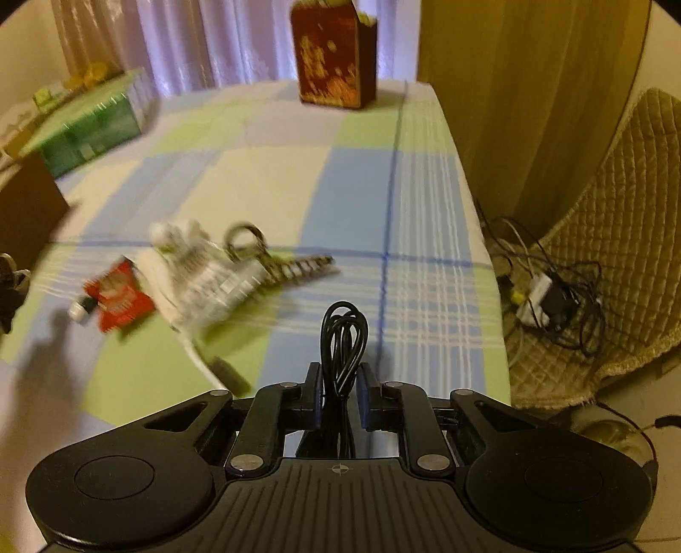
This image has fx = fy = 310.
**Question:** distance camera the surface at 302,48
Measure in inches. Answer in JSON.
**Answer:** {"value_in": 14.3}

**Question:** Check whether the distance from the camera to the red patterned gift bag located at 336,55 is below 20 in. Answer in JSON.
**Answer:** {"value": true}

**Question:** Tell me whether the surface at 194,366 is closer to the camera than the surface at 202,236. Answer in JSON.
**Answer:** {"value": true}

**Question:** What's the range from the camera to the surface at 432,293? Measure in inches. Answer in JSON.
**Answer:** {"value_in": 9.5}

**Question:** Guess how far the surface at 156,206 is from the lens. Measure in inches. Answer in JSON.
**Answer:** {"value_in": 12.6}

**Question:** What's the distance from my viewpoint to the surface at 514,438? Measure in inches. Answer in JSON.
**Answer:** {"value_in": 2.4}

